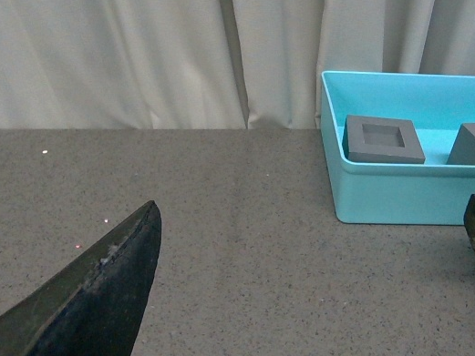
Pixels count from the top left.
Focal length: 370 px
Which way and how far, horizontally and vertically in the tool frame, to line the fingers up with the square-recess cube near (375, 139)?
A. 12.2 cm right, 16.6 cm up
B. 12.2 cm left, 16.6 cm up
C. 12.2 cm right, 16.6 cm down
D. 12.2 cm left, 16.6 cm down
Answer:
C
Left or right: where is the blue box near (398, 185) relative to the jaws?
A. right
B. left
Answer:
A
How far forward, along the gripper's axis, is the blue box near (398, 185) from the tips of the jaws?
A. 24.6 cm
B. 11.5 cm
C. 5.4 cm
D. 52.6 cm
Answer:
A
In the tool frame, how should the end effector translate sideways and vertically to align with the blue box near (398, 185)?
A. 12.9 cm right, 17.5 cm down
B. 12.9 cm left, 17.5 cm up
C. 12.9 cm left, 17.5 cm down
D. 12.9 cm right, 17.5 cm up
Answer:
A
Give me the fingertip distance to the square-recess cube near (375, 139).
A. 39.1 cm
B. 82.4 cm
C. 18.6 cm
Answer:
A
